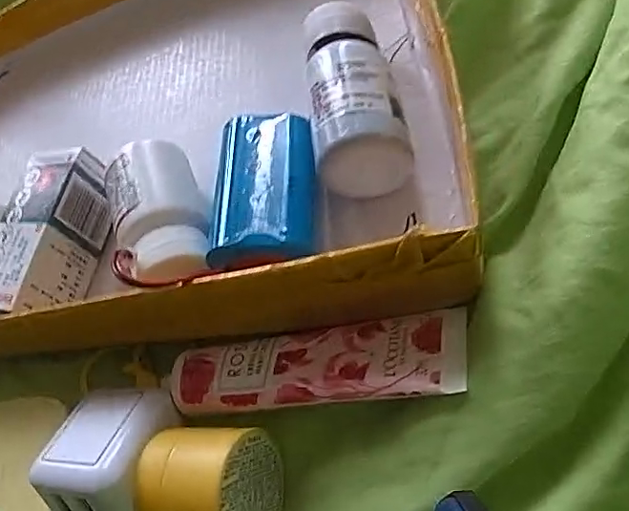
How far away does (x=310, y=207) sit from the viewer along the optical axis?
19.7 centimetres

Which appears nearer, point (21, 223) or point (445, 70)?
point (445, 70)

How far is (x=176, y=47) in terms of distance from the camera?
0.291 metres

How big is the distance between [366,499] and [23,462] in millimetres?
125

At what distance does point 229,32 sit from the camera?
0.920 ft

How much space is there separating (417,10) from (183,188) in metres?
0.123

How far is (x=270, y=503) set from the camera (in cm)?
16.8

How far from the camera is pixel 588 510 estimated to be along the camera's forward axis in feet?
0.452

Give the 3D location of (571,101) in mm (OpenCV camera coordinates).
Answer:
(96, -59, 199)

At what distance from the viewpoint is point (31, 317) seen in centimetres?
18.5

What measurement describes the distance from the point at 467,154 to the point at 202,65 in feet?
0.538

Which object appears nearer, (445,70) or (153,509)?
(153,509)

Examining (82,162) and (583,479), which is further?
(82,162)

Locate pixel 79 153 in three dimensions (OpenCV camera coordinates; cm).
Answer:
(-9.4, -4.4, 22.5)

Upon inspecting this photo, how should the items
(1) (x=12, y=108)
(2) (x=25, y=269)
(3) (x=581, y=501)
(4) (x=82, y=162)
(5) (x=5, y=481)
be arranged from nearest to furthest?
(3) (x=581, y=501) → (5) (x=5, y=481) → (2) (x=25, y=269) → (4) (x=82, y=162) → (1) (x=12, y=108)

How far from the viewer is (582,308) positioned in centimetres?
15.0

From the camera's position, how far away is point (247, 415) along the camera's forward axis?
0.187m

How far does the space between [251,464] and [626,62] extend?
0.583 ft

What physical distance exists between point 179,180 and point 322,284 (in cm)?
7.4

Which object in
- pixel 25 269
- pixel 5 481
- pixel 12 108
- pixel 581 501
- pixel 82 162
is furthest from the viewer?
pixel 12 108

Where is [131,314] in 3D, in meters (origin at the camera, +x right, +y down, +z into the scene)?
(-0.059, 0.018, 0.181)

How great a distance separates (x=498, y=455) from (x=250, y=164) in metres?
0.125

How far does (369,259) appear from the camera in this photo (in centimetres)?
15.7
